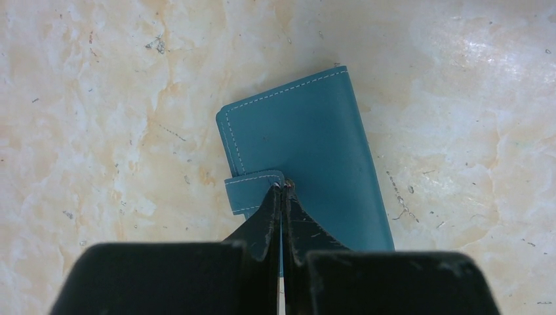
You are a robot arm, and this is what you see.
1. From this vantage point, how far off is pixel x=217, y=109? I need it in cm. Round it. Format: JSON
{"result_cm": 17}
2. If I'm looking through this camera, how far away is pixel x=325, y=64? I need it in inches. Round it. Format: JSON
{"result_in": 6}
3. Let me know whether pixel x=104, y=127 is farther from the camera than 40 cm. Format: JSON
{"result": false}
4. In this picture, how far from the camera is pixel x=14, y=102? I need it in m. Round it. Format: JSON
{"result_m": 0.22}
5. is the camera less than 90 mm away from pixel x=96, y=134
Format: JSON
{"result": false}
